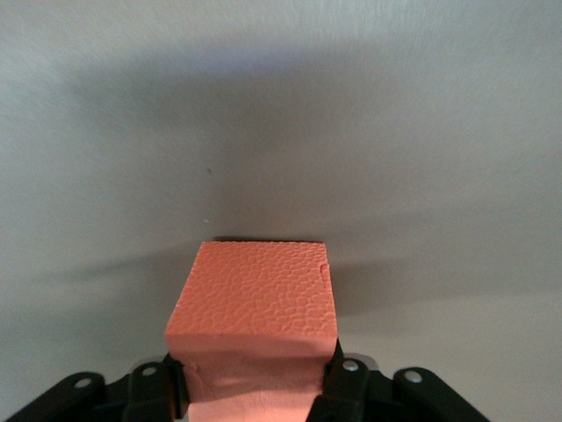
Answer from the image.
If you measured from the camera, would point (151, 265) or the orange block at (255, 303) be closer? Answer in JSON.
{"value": "orange block at (255, 303)"}
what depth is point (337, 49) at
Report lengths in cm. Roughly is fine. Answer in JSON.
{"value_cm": 13}
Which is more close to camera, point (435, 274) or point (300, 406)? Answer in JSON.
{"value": "point (300, 406)"}
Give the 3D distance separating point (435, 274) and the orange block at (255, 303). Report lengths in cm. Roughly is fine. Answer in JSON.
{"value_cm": 9}
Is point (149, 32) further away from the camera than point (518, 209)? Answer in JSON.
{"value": false}
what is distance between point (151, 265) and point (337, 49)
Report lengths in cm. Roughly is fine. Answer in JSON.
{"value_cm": 14}
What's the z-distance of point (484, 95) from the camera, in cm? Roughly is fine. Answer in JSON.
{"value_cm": 13}
